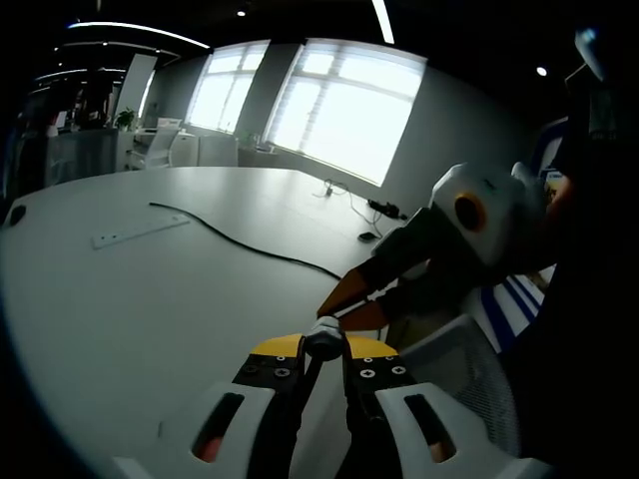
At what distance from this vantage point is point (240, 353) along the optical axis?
0.256 metres

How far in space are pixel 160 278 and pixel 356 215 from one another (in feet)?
3.610

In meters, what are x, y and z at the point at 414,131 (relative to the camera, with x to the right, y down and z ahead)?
(0.976, -1.178, 1.875)

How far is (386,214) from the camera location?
64.38 inches

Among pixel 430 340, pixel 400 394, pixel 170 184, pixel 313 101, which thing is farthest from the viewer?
pixel 313 101

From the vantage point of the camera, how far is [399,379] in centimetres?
6.5

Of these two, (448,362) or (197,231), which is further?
(197,231)

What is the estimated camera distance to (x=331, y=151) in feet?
8.000

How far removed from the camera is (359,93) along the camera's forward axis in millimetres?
2081

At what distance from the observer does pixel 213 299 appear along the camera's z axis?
324 millimetres

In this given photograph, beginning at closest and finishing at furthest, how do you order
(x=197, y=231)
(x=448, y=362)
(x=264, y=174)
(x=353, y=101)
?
(x=448, y=362)
(x=197, y=231)
(x=264, y=174)
(x=353, y=101)

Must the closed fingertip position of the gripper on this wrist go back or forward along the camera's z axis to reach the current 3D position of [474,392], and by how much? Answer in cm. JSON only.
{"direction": "forward", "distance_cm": 5.3}

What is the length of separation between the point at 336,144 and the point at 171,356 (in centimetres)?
259.8

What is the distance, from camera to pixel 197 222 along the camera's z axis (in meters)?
0.525

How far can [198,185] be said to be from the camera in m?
0.783

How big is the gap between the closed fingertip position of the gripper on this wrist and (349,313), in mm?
46

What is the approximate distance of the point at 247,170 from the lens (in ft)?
4.474

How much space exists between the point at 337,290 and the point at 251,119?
3447mm

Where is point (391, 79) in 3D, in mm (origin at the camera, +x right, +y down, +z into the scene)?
(816, -1929, 1861)

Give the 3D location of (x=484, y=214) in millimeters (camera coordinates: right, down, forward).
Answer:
(107, -18, 109)

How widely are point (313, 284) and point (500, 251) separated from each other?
0.406 m

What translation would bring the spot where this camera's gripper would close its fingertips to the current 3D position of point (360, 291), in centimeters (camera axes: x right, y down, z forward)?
(2.7, -1.9, 4.8)

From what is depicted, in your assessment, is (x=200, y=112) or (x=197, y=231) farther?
(x=200, y=112)

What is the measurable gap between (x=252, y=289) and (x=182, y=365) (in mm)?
210

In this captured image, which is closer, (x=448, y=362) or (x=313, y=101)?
(x=448, y=362)

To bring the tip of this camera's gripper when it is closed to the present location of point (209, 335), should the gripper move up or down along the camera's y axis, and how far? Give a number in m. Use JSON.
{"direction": "down", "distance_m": 0.081}

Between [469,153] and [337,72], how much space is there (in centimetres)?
190.5
